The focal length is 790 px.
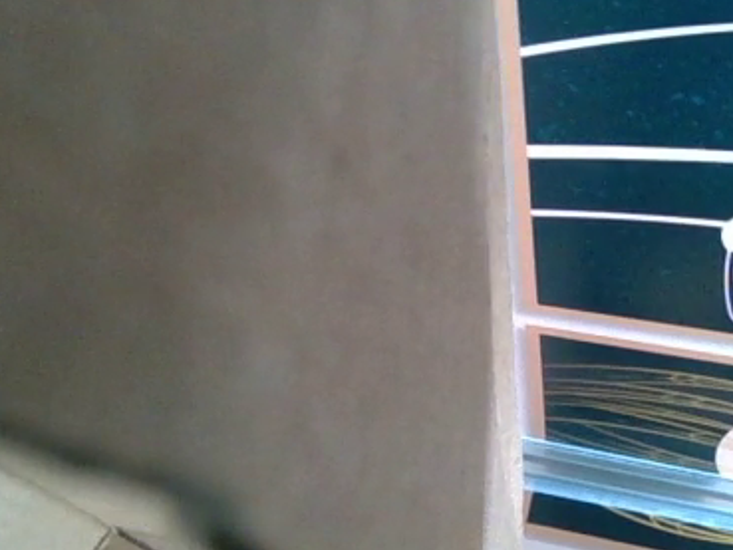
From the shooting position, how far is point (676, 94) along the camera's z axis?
1.288 feet

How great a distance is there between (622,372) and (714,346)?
88mm

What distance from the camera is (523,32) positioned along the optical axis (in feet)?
1.296

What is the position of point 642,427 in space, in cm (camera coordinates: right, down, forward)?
(25.7, 14.2, 70.2)

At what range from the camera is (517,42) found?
401 millimetres

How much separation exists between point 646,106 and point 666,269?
141 mm

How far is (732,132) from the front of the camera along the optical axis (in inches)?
15.73

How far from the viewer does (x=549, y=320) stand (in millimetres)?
602

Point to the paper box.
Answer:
[173, 159]

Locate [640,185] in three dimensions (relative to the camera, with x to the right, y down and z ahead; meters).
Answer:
(0.161, -0.052, 0.452)

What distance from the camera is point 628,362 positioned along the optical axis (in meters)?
0.615

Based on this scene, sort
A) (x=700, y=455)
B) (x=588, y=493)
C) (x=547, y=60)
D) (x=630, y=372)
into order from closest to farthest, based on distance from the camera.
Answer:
(x=547, y=60) → (x=630, y=372) → (x=700, y=455) → (x=588, y=493)

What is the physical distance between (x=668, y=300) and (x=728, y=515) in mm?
331

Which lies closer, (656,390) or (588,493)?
(656,390)

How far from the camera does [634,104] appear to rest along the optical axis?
1.335 feet

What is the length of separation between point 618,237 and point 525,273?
0.083 m

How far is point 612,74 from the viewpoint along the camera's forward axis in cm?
39.7

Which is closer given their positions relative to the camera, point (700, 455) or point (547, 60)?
point (547, 60)
